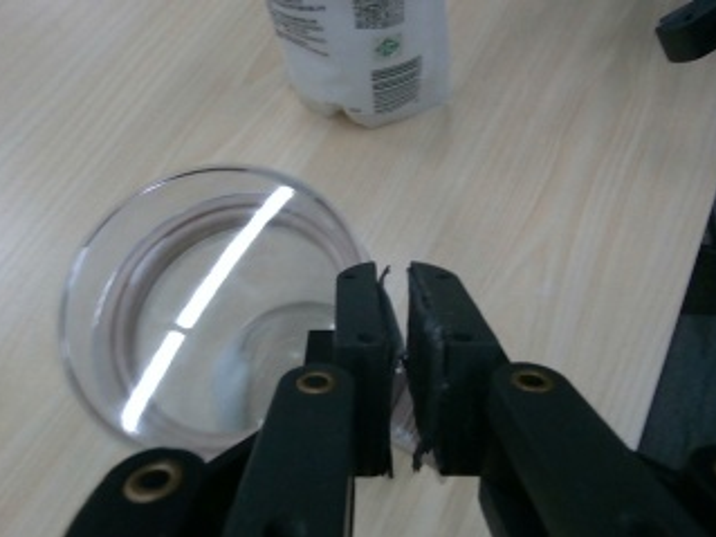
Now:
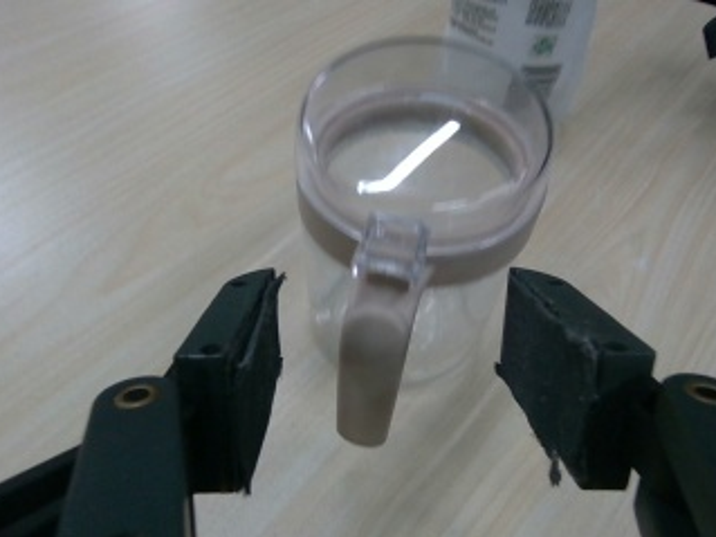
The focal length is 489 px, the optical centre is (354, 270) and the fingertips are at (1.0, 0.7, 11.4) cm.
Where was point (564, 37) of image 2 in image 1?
[410, 30]
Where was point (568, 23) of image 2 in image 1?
[409, 16]
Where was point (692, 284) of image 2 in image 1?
[602, 299]
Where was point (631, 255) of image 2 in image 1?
[534, 280]
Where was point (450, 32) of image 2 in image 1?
[279, 41]
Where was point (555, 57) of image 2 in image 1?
[408, 52]
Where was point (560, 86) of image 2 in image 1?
[427, 74]
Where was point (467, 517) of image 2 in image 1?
out of view
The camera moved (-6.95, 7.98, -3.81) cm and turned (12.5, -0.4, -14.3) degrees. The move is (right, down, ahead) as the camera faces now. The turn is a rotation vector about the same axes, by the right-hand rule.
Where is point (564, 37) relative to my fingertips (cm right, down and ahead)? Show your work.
In image 1: (410, 30)
Lens distortion: small
Without the rotation = (410, 30) rotated by (-12.5, 0.4, 14.3) degrees = (450, 170)
Disparity in y = 170 - 37 = 133 px
Pixels from centre = 170 - 270 = -100 px
Depth = (focal length * move down - pixels from centre * move ahead) / disparity = (489 * 7.98 - (-100) * (-3.81)) / 133 = (3902.22 - 381) / 133 = 3521.22 / 133 = 26.5 cm
Right of the camera = (x - centre x) * depth / focal length = (564 - 354) * 26.5 / 489 = 11.4 cm
Down from the camera = (y - centre y) * depth / focal length = (37 - 270) * 26.5 / 489 = -12.6 cm
Offset = (right, down, depth) - fingertips = (11.4, -12.6, 26.5) - (1.0, 0.7, 11.4) = (10.4, -13.3, 15.1) cm
Between the fingers? no
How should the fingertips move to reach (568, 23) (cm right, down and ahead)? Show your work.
In image 1: (409, 16)
Lens distortion: small
Without the rotation = (409, 16) rotated by (-12.5, 0.4, 14.3) degrees = (452, 158)
Disparity in y = 158 - 23 = 135 px
Pixels from centre = 158 - 270 = -112 px
Depth = (focal length * move down - pixels from centre * move ahead) / disparity = (489 * 7.98 - (-112) * (-3.81)) / 135 = (3902.22 - 426.72) / 135 = 3475.5 / 135 = 25.7 cm
Right of the camera: about 11.4 cm
Down from the camera: about -13.1 cm
Offset = (right, down, depth) - fingertips = (11.4, -13.1, 25.7) - (1.0, 0.7, 11.4) = (10.4, -13.8, 14.3) cm
Between the fingers? no
